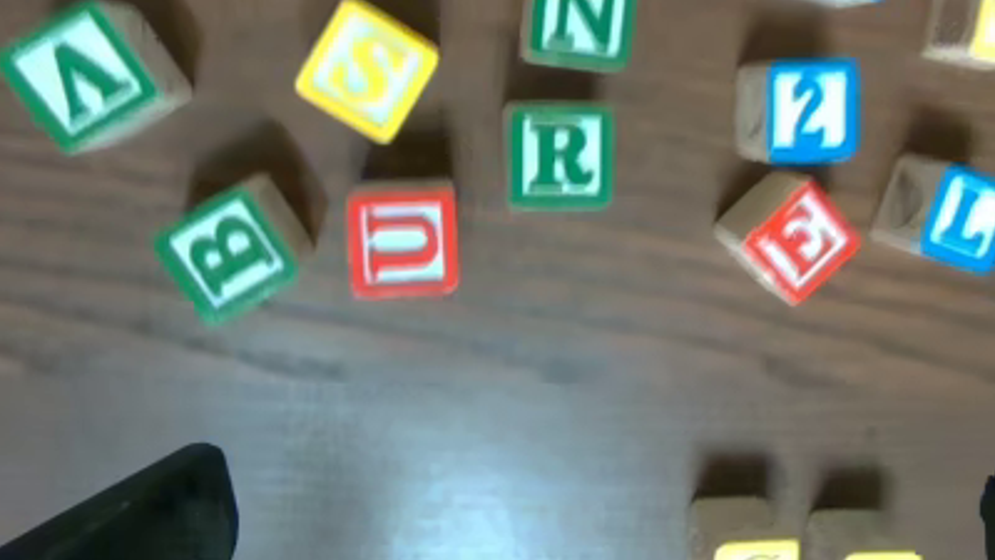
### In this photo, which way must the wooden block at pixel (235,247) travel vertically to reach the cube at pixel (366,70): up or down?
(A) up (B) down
(A)

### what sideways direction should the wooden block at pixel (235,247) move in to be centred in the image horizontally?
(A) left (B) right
(B)

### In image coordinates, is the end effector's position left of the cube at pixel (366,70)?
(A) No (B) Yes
(A)

